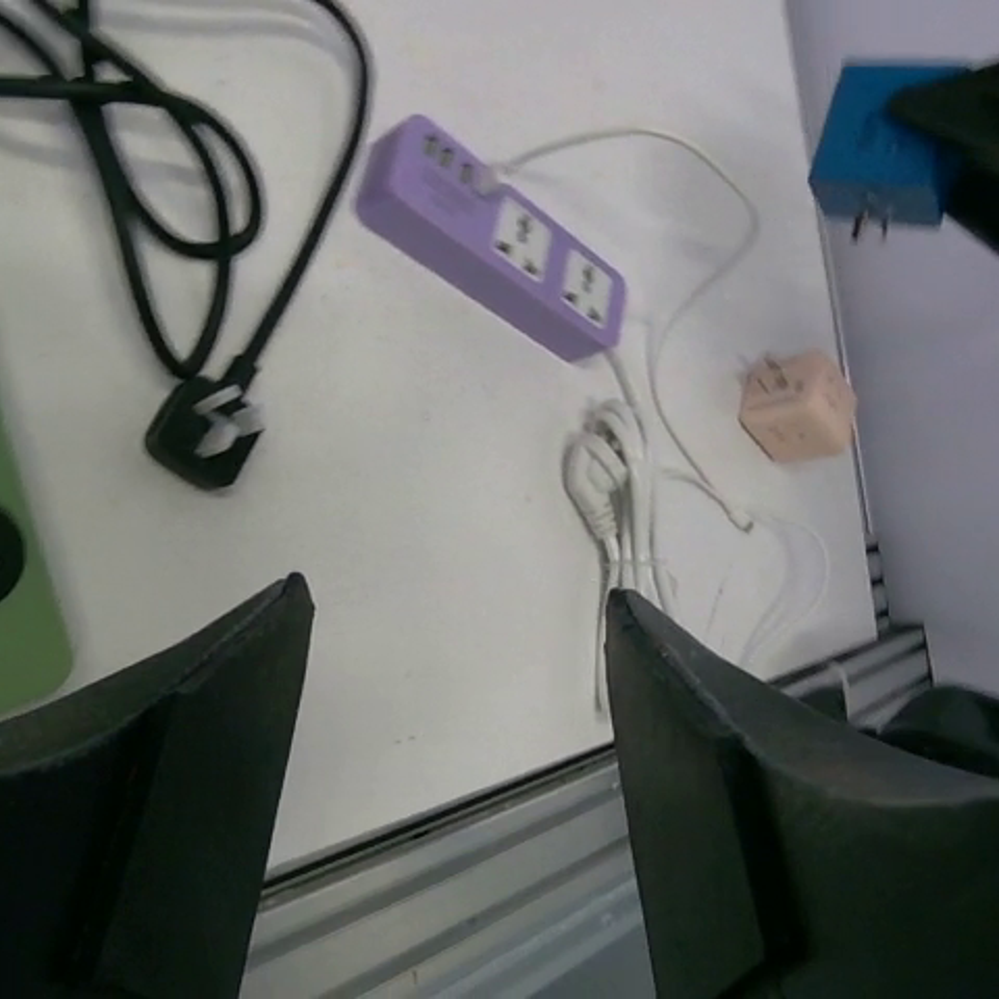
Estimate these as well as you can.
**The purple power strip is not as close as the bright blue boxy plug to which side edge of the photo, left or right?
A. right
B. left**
A. right

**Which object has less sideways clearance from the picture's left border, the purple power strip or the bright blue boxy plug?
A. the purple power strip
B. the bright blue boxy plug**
A. the purple power strip

